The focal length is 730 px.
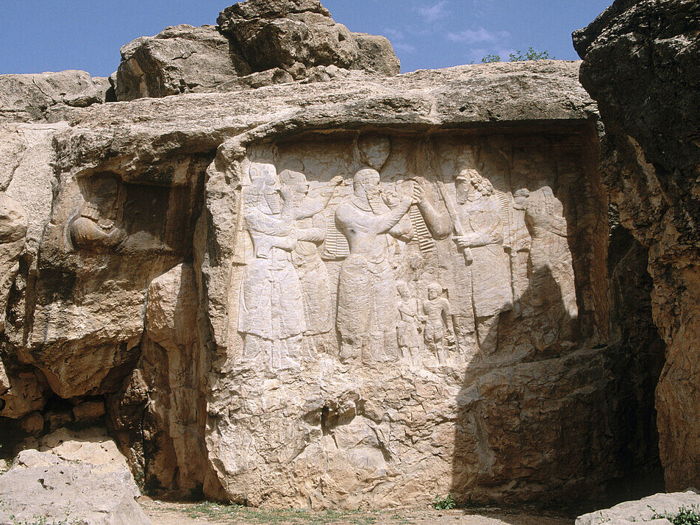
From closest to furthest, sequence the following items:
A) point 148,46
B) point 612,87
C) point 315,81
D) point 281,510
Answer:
point 612,87 → point 281,510 → point 315,81 → point 148,46

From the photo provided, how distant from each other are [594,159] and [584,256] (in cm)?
110

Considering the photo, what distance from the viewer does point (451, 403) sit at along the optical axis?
7.94 meters

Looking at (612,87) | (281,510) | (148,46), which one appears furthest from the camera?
(148,46)

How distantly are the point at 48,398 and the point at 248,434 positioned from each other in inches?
122

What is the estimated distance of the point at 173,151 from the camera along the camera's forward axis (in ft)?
26.9

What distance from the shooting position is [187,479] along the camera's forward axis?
8636 millimetres

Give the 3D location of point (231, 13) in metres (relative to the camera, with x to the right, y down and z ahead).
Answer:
(-1.84, -3.86, 11.30)

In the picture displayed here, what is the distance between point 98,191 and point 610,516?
627cm

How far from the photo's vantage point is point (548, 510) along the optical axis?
761 cm

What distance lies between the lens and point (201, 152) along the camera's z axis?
8.35 meters

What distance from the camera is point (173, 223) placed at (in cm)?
861

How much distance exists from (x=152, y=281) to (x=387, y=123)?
333 cm

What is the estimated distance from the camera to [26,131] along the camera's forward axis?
28.3 feet

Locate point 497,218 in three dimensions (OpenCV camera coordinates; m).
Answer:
(1.68, -0.51, 8.40)

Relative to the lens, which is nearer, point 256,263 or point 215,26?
point 256,263

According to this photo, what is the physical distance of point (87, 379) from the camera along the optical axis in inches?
350

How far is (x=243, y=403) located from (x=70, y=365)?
2427mm

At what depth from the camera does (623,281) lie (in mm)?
7732

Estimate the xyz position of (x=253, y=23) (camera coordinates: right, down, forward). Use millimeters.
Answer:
(-1470, -3637, 11080)

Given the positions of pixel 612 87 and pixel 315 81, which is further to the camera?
pixel 315 81

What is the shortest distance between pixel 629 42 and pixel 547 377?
11.9ft

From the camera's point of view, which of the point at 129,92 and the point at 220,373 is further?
the point at 129,92
